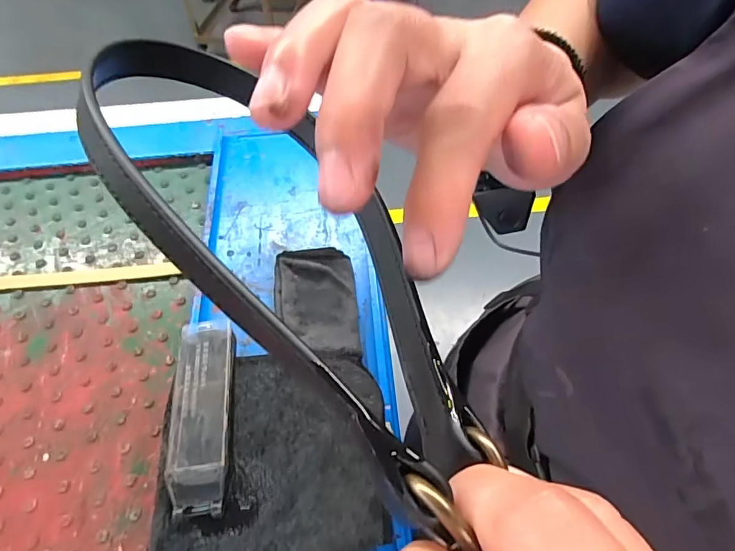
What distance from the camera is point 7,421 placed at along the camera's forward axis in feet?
1.539

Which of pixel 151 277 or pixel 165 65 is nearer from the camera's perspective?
pixel 165 65

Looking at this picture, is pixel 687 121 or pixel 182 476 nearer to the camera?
pixel 687 121

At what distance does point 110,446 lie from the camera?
452 millimetres

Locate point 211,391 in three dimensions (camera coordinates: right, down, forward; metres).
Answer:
(-0.125, 0.092, 0.371)

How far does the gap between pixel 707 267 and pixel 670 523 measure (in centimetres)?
9.3

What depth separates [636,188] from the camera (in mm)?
200

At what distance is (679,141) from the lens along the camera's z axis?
191mm

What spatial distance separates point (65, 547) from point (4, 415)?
0.521 feet

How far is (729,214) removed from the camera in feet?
0.562

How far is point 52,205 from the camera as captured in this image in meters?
0.633

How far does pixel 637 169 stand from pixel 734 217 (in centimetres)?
4.4

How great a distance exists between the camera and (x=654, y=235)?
189 millimetres

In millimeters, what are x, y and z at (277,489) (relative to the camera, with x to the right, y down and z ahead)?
(-68, 160, 349)

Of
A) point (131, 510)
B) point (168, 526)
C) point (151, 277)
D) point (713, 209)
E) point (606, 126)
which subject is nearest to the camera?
point (713, 209)

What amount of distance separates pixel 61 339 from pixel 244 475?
31.2 cm

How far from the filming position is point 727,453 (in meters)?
0.159

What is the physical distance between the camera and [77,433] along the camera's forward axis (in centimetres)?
46.1

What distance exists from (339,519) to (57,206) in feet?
1.872

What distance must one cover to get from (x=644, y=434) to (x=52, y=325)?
0.584m

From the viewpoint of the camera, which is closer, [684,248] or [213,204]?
[684,248]

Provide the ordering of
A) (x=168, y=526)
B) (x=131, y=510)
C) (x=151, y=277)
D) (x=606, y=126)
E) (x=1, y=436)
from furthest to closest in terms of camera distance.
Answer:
1. (x=151, y=277)
2. (x=1, y=436)
3. (x=131, y=510)
4. (x=168, y=526)
5. (x=606, y=126)

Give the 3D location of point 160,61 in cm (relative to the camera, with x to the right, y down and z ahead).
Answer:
(-8.6, -8.8, 19.2)
